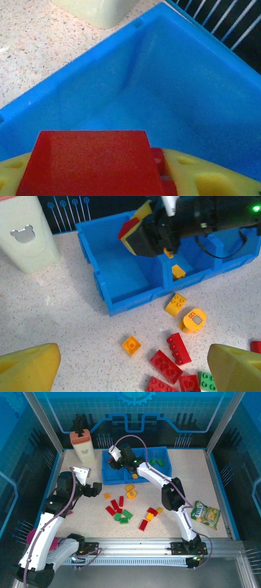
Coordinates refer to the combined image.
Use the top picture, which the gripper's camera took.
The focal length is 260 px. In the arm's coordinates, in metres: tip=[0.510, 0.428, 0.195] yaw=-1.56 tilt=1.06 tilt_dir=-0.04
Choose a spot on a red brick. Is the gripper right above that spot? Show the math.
Red brick: pixel (87, 172)
Spot straight below the gripper: (98, 164)
Offset right in the picture ≈ -0.005 m
Offset up in the picture ≈ -0.007 m
Picture right, in the arm's axes = (cos(yaw), sin(yaw)) = (cos(-1.56), sin(-1.56)) = (0.011, -1.000)
Picture up, in the arm's axes = (-sin(yaw), cos(yaw)) = (1.000, 0.011)
Move = offset right * picture right + offset up * picture up = -0.005 * (0.011, -1.000) + (-0.007) * (1.000, 0.011) = (-0.007, 0.005) m
New position = tip + move = (0.510, 0.428) + (-0.007, 0.005) = (0.503, 0.433) m
Distance to move = sqrt((-0.007)^2 + 0.005^2) = 0.009 m
Lined up (within 0.02 m)? 0.009 < 0.02, so yes
